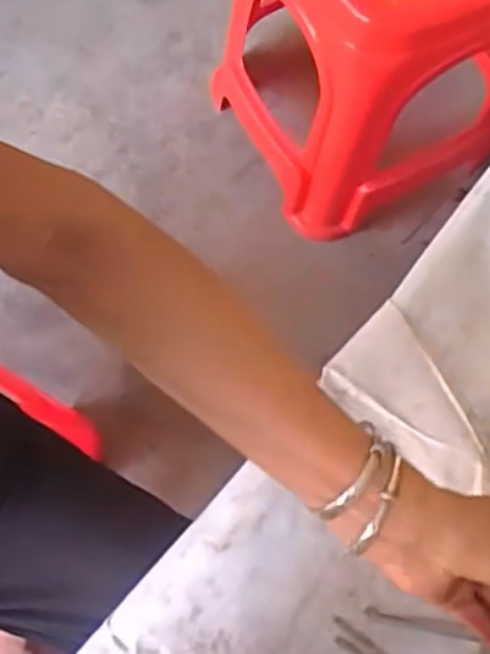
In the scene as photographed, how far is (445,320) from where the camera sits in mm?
554

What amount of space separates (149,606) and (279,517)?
0.337 ft

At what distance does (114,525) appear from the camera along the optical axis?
0.585 meters

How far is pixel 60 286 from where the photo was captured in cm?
35.1

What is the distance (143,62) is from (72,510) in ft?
3.383

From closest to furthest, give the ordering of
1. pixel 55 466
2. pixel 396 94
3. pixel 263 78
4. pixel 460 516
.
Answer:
1. pixel 460 516
2. pixel 55 466
3. pixel 396 94
4. pixel 263 78

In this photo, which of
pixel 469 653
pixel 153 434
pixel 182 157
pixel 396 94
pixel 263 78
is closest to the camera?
pixel 469 653

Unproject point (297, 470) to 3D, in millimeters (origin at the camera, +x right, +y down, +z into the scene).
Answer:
(26, 70, 377)

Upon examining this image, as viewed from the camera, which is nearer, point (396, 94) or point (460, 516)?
point (460, 516)

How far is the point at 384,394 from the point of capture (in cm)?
52.6

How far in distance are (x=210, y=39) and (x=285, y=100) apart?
0.698ft

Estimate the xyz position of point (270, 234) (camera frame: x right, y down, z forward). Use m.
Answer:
(0.044, -0.164, 1.225)

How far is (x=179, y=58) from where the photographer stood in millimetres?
1327

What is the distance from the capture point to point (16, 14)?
1407 mm

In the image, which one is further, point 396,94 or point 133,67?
point 133,67

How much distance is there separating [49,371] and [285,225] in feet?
1.515

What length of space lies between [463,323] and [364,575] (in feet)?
0.626

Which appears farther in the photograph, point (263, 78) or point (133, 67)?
point (133, 67)

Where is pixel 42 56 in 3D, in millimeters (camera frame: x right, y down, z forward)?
(-439, -584, 1433)

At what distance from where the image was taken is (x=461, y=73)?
1.040m

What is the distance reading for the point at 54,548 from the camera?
0.570m

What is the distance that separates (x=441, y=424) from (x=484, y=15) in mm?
512

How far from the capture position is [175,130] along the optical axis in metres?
1.369
